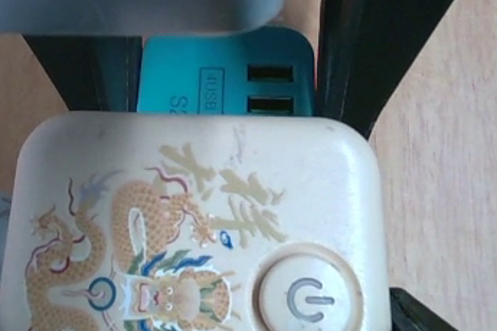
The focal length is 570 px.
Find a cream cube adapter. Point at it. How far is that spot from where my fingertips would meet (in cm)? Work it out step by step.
Where the fingertips would meet: at (192, 317), depth ≈ 9.5 cm
Cream cube adapter: at (195, 317), depth ≈ 7.7 cm
Ahead = object depth - fingertip depth = 7.7 - 9.5 = -1.8 cm
Right of the fingertips ≈ 0.0 cm
Down from the fingertips ≈ -0.7 cm
Distance = √(ahead² + right² + down²) = √((-1.8)² + 0.0² + (-0.7)²) = 1.9 cm
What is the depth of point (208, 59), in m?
0.156
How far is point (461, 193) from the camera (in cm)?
17.5
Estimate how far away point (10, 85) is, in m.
0.193
